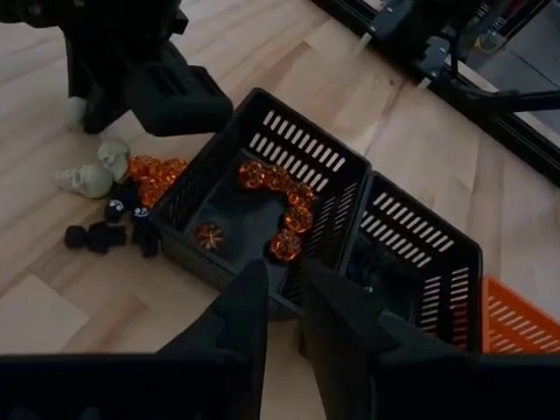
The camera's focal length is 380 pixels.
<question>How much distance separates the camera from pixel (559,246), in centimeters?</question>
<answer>In camera coordinates, pixel (559,246) has a depth of 49.3 cm.</answer>
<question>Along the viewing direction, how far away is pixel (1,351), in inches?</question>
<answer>The estimated depth of pixel (1,351) from the camera is 7.0 in.</answer>
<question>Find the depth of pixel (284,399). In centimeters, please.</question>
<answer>Relative to the camera, pixel (284,399) sits at a depth of 23.1 cm.</answer>
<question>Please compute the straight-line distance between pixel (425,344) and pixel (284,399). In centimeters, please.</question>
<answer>Pixel (284,399) lies at a distance from pixel (425,344) of about 19.5 cm.</answer>
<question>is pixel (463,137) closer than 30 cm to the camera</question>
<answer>no</answer>
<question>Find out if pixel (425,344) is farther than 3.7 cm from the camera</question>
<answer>yes</answer>
